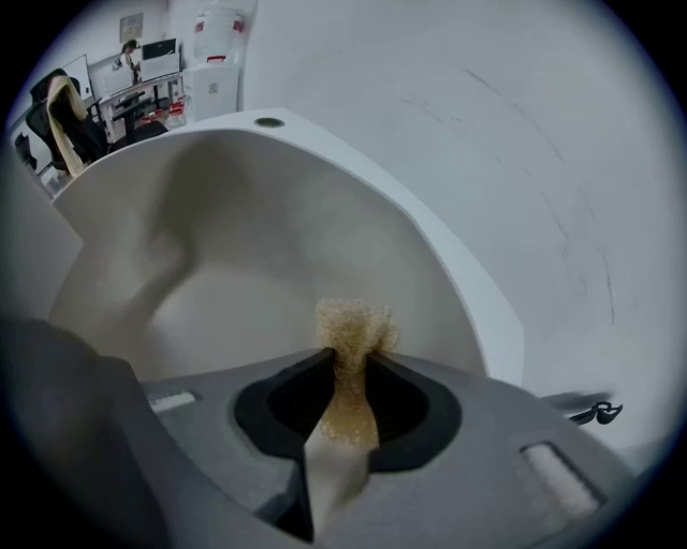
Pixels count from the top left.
Euclidean point (x=335, y=337)–the tan scrubber @ (x=355, y=322) = 1.9 cm.
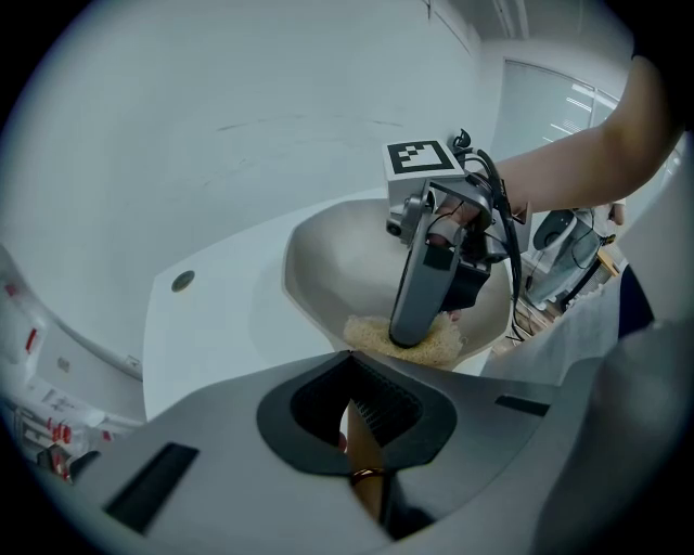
Euclidean the sponge @ (x=374, y=337)–point (x=369, y=227) = 25.1 cm.
